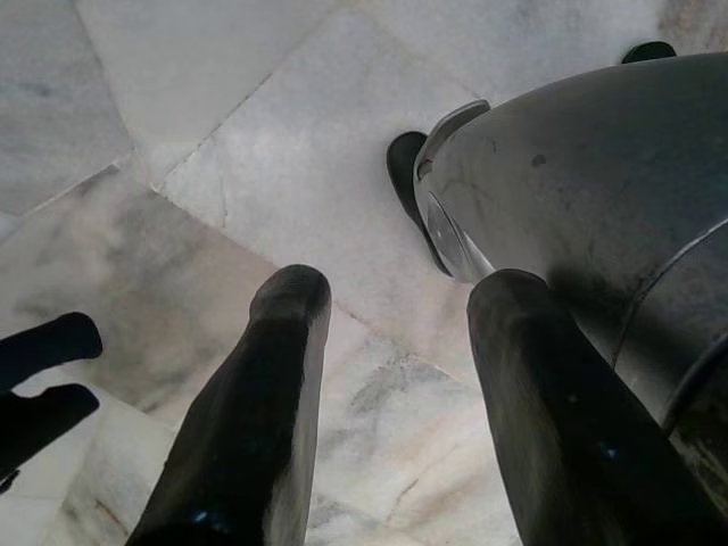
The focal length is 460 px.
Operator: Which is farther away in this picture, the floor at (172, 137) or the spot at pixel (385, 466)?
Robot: the spot at pixel (385, 466)
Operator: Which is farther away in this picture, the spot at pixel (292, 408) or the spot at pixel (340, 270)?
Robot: the spot at pixel (340, 270)
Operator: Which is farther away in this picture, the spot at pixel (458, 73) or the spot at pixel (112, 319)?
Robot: the spot at pixel (112, 319)
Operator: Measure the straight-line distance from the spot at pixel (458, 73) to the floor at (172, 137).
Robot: about 35.6 cm
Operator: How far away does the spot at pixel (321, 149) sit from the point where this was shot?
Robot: about 55.7 cm
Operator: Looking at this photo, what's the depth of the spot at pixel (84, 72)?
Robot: about 53.6 cm
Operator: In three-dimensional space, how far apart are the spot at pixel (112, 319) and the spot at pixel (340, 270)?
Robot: about 32.7 cm
